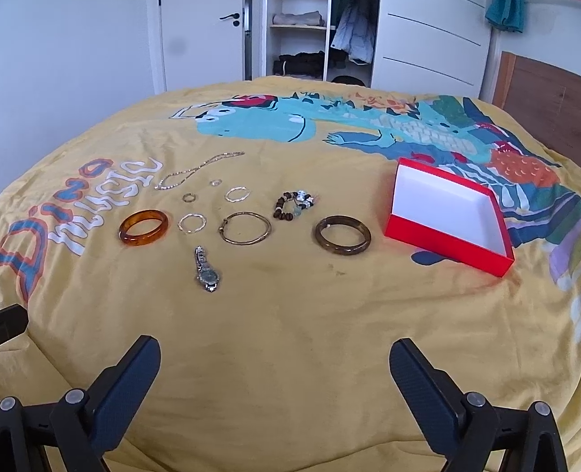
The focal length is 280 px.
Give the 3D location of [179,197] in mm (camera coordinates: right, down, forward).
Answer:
(-179, -66, 425)

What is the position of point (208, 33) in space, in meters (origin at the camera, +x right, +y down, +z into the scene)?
(-0.618, -1.638, 1.704)

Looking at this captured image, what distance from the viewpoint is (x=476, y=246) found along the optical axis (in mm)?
313

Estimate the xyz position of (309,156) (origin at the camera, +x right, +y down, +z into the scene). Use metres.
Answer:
(0.039, -0.162, 0.544)

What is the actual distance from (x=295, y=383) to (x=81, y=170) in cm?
65.0

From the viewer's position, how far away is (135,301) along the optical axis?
0.26m

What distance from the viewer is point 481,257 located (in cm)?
31.8

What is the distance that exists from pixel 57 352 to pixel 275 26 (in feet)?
6.15

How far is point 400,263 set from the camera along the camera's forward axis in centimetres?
33.1

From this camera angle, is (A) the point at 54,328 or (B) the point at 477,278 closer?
(A) the point at 54,328

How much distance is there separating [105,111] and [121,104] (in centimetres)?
19.8

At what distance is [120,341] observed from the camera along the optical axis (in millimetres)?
221

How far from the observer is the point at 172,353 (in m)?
0.22

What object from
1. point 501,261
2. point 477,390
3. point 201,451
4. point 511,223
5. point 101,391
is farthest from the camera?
point 511,223

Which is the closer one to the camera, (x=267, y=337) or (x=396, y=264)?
(x=267, y=337)

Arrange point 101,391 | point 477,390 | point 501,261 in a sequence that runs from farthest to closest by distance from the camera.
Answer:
point 501,261 > point 477,390 > point 101,391

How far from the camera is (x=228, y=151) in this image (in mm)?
553

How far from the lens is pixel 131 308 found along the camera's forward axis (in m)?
0.25

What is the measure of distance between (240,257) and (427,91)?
171.3 cm

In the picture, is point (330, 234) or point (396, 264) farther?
point (330, 234)

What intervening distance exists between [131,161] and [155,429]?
1.763 feet

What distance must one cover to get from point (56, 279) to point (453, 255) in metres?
0.54

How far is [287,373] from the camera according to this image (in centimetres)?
22.1
